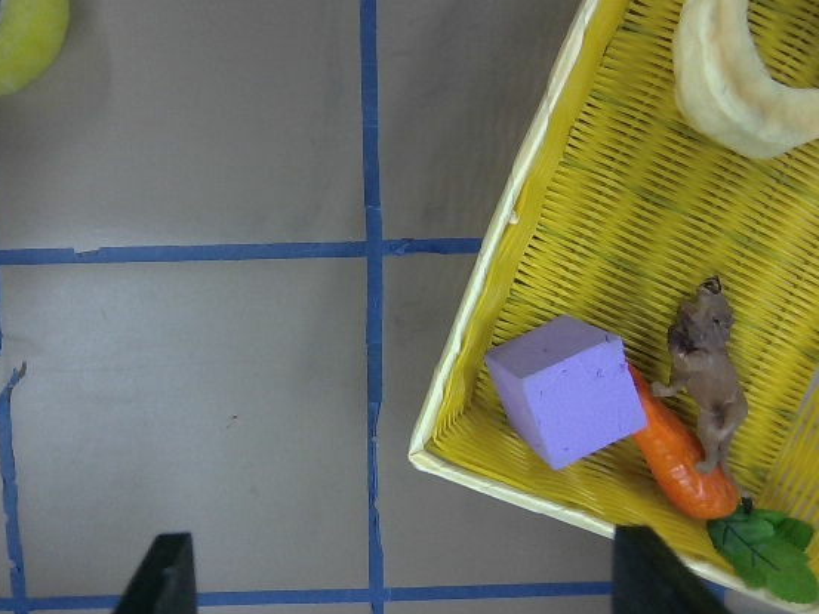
- Is the gripper going to be short of the tape even after moving 500 mm in the direction it points? Reply YES or NO.
- NO.
- Is the gripper going to be short of the wicker basket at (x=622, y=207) even after moving 500 mm in the direction it points? Reply YES or NO.
- NO.
- For the hand to aim right at the tape, up or down according to its camera?
- Up.
- Exercise: find the lateral displacement from the fingertips to the wicker basket.
- 157 mm right.
- Lateral offset, tool tip to the tape?
- 196 mm left.
- From the wrist camera's point of view, how high or low is the wicker basket relative to the gripper's aim?
- 86 mm up.
